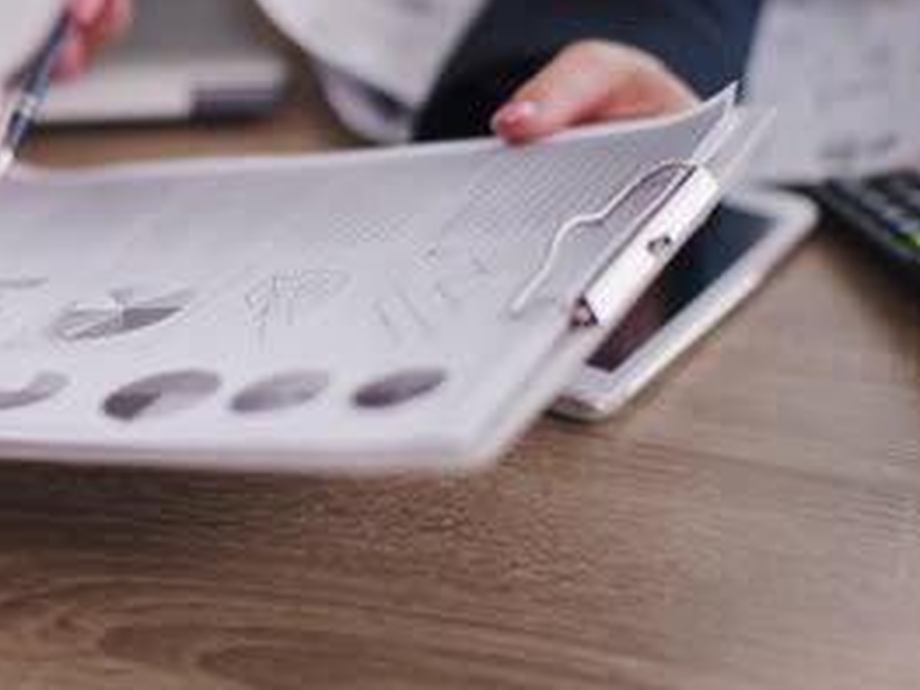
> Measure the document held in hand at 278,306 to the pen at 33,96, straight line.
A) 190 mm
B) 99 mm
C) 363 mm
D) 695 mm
B
